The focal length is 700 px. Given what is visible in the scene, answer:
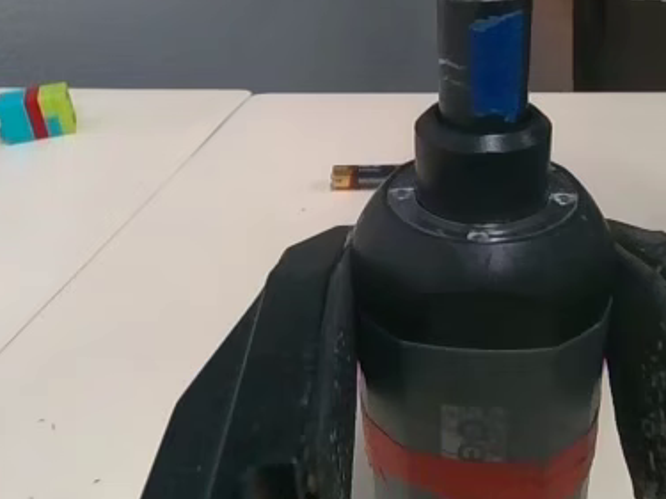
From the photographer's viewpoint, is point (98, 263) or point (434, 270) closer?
point (434, 270)

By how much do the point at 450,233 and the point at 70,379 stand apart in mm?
266

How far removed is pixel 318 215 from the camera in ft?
1.334

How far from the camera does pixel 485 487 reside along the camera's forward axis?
0.090 meters

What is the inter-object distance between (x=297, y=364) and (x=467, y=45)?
3.7 centimetres

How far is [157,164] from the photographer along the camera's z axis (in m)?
0.489

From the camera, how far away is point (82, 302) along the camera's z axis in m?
0.356

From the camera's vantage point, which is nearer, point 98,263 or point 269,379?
point 269,379

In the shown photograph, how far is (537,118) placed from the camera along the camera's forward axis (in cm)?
7.6

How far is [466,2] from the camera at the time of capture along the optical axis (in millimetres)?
70

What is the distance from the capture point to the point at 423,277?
7.9 cm

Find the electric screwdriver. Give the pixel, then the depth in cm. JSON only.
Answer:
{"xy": [478, 286], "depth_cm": 7.7}

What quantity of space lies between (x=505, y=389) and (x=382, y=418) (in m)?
0.019

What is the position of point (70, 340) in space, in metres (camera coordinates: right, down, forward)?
(-0.116, 0.039, 0.332)

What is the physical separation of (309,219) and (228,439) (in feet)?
1.113

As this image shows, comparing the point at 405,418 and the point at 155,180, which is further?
the point at 155,180

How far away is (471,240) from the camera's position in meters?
0.078

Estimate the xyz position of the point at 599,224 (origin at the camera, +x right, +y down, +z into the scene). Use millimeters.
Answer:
(31, -3, 80)
